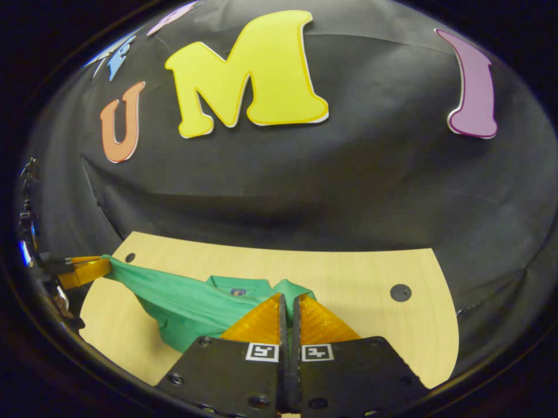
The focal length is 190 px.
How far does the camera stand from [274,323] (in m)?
0.09

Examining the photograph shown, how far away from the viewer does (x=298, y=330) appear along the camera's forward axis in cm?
8.3

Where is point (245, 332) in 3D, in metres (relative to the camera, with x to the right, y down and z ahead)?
(-0.021, 0.079, 0.081)

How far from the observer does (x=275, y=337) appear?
7.8 cm

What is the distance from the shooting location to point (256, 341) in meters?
0.07

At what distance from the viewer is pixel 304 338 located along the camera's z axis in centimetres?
7.6

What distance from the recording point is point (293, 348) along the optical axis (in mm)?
67

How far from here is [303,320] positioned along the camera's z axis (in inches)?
3.73

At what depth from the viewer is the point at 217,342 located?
0.07 meters

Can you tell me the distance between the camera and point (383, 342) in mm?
56
